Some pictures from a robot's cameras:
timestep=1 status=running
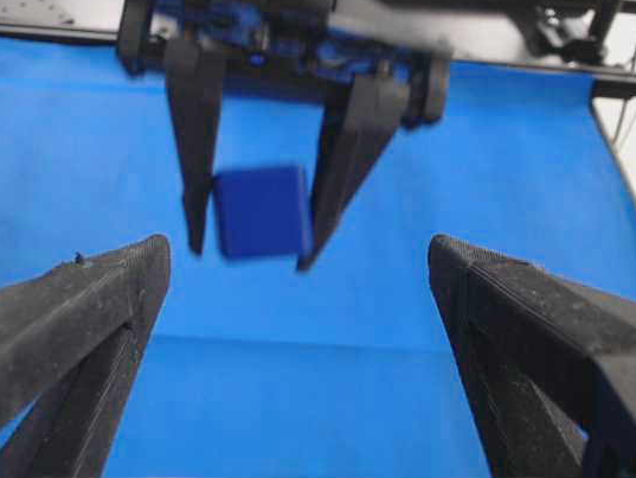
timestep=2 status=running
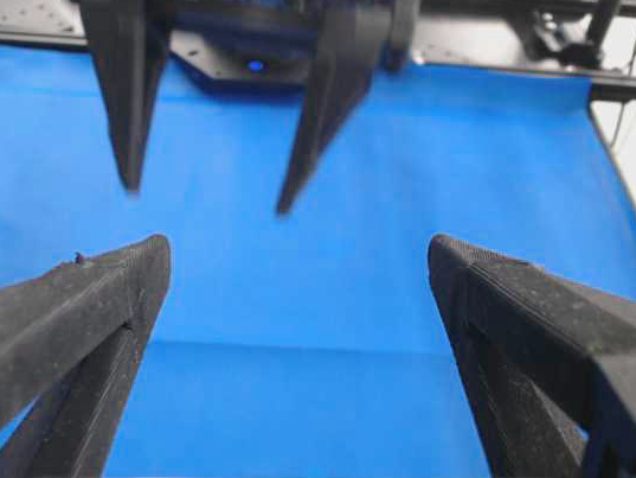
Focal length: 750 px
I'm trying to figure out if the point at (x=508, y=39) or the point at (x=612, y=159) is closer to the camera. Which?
The point at (x=612, y=159).

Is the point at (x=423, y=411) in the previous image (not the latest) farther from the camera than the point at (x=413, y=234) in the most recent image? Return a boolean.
False

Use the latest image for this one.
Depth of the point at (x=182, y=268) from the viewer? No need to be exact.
21 inches.

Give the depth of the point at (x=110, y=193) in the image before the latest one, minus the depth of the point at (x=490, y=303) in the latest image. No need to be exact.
17 inches.

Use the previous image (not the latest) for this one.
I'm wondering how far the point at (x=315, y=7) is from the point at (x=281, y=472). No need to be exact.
11 inches.

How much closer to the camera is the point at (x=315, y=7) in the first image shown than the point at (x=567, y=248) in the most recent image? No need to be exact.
13 inches.

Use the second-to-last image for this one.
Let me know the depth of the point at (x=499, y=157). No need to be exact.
26 inches.

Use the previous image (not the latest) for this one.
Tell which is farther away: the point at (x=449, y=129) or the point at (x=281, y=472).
The point at (x=449, y=129).

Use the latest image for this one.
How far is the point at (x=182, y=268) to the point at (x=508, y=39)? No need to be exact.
18 inches.

